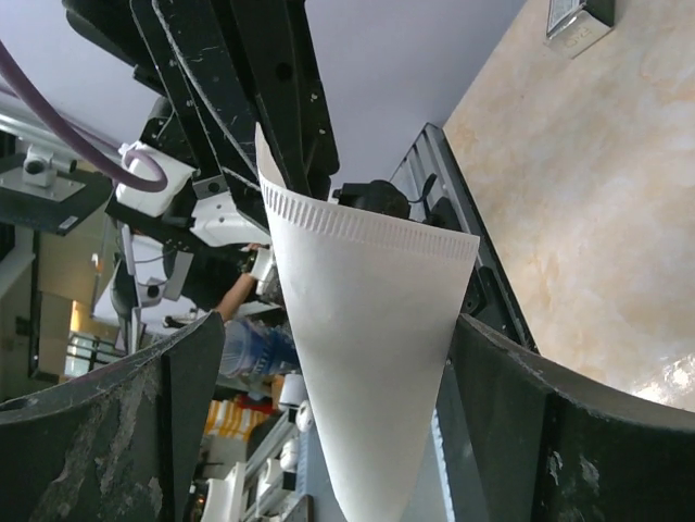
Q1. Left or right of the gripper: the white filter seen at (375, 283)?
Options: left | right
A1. right

